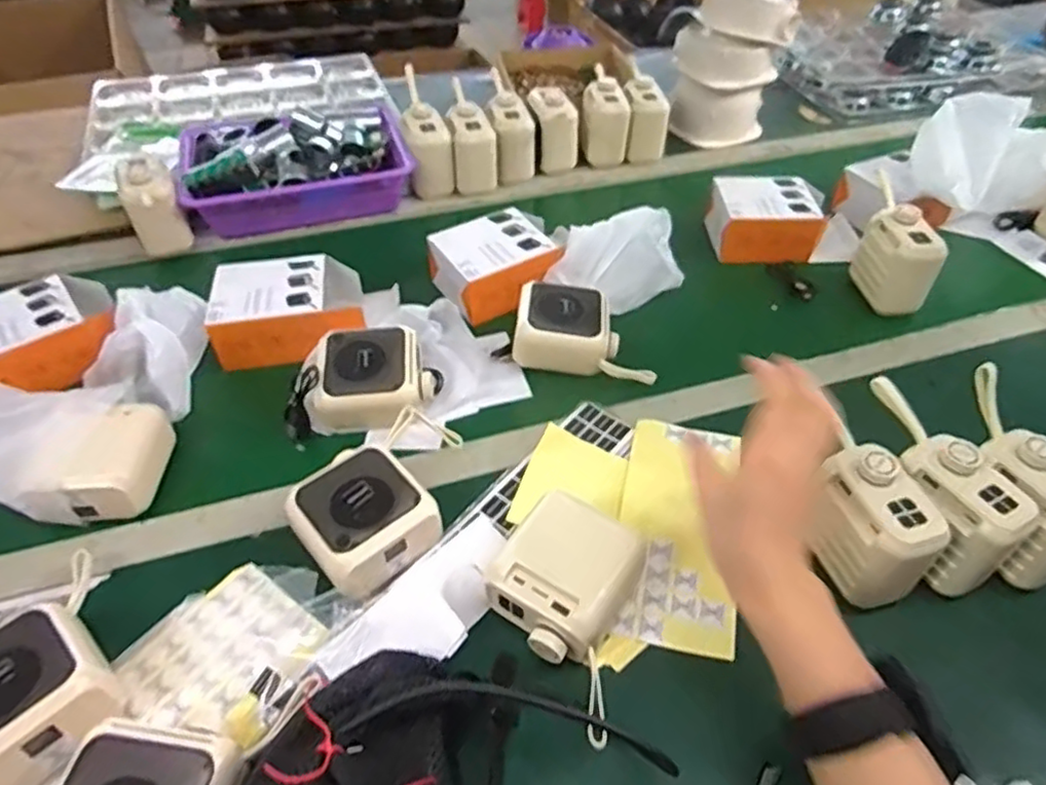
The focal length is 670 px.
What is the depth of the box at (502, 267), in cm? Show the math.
Endpoints: (446, 297), (529, 215)
True span ≈ 13.1 cm
Apparent span = sqrt((529 - 446)^2 + (297 - 215)^2) = 117 px
Depth = focal length * true span / apparent span = 670 * 13.1 / 117 = 75.0 cm
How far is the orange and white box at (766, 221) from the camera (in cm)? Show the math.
Endpoints: (704, 220), (827, 220)
True span ≈ 15.1 cm
Apparent span = 827 - 704 = 123 px
Depth = focal length * true span / apparent span = 670 * 15.1 / 123 = 82.3 cm
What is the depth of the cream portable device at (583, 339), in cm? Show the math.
Endpoints: (511, 356), (657, 378)
True span ≈ 14.8 cm
Apparent span = sqrt((657 - 511)^2 + (378 - 356)^2) = 148 px
Depth = focal length * true span / apparent span = 670 * 14.8 / 148 = 67.0 cm
